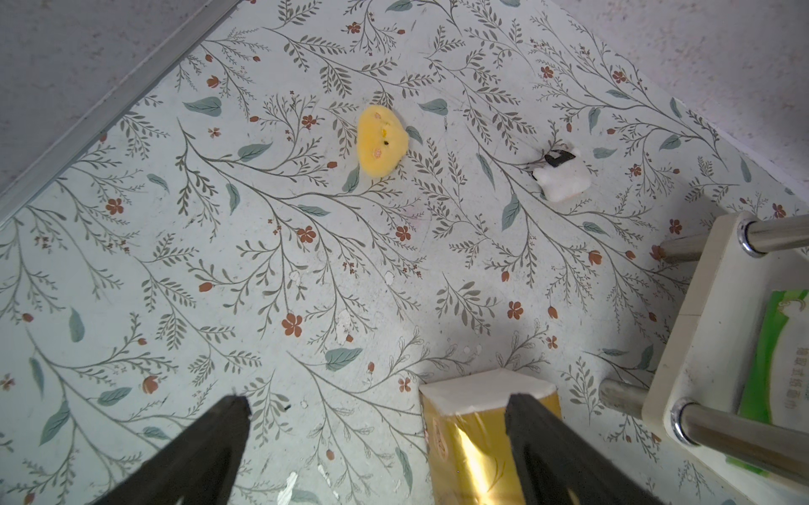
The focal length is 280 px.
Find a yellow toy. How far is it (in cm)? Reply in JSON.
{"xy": [383, 137], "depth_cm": 25.1}
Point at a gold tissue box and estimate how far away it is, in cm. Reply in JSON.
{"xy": [473, 470], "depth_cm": 17.2}
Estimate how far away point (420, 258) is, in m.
0.27
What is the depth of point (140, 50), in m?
0.30
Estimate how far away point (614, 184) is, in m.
0.30
